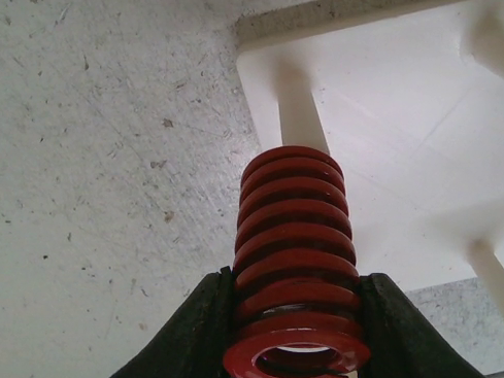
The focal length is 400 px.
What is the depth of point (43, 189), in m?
0.20
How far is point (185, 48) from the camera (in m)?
0.17
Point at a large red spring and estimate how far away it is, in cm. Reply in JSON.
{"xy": [298, 340], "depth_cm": 7.7}
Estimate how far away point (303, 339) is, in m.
0.08
